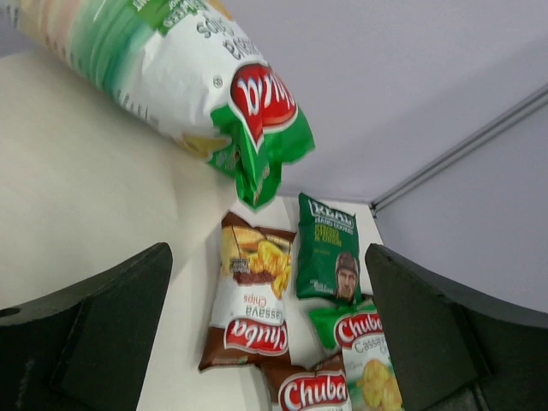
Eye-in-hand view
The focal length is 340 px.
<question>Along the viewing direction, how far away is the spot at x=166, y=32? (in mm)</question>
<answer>Estimated at 199 mm.</answer>
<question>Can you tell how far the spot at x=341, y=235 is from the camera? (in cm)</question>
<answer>The depth is 77.7 cm.</answer>
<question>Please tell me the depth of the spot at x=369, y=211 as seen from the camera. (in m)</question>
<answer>About 1.009 m from the camera.</answer>
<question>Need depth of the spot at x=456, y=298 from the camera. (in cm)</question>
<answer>I'd say 8.6 cm.</answer>
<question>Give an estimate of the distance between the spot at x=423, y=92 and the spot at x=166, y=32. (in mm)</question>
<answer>Somewhere around 571 mm.</answer>
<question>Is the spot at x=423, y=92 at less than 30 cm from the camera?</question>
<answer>Nope.</answer>
